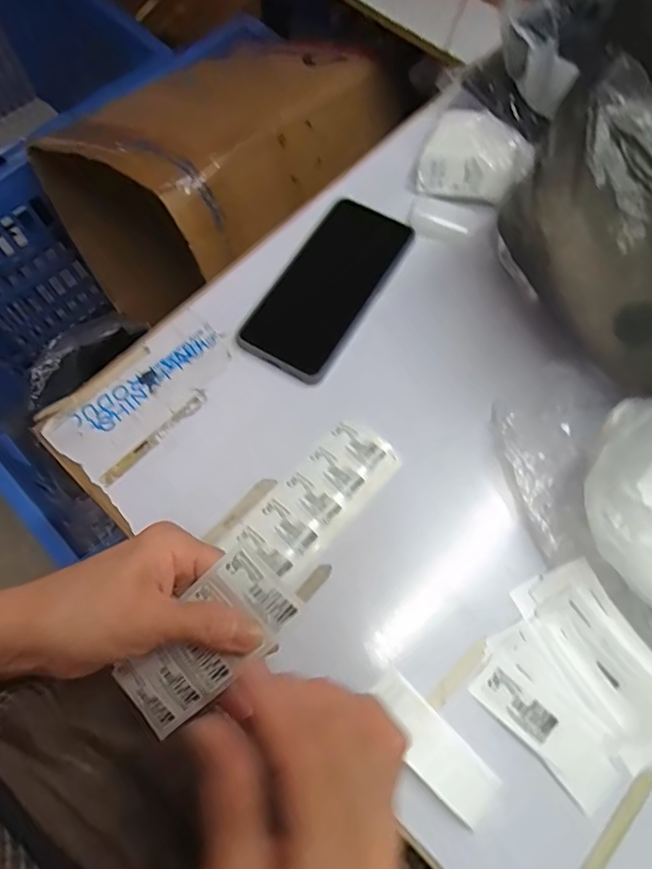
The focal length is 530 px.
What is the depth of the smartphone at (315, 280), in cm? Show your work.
Opposite edges: (375, 210), (273, 365)
Actual size across the line of sight ≈ 15.1 cm
Size in pixels = √((375 − 273)² + (365 − 210)²) = 186 px
Depth = focal length × actual size ÷ size in pixels = 530 × 15.1 ÷ 186 = 43.0 cm
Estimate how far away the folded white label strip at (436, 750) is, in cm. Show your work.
Opposite edges: (374, 686), (488, 809)
Actual size across the line of sight ≈ 10.1 cm
Size in pixels = √((488 − 374)² + (809 − 686)²) = 168 px
Depth = focal length × actual size ÷ size in pixels = 530 × 10.1 ÷ 168 = 31.9 cm
